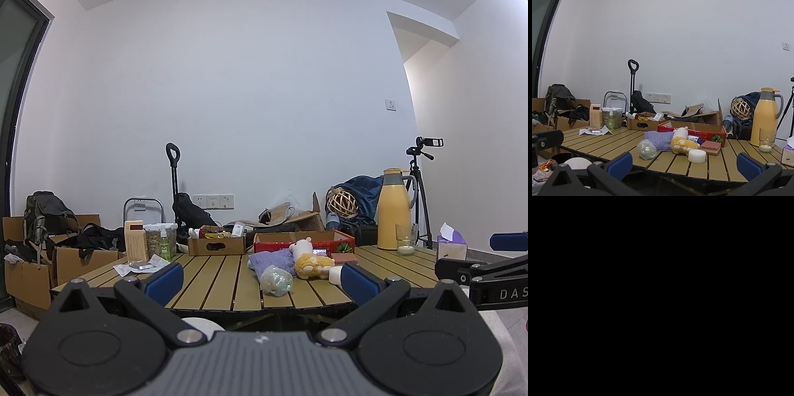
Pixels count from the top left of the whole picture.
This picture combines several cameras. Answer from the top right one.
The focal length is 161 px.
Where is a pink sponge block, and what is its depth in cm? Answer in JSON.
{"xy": [711, 145], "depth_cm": 63.6}
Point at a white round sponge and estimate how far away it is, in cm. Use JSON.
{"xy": [697, 156], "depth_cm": 52.1}
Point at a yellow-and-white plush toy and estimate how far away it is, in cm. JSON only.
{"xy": [682, 141], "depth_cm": 58.5}
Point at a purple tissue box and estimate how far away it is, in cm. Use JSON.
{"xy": [793, 153], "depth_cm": 47.1}
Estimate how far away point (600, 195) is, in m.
0.054
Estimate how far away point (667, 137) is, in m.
0.630
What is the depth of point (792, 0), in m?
1.241
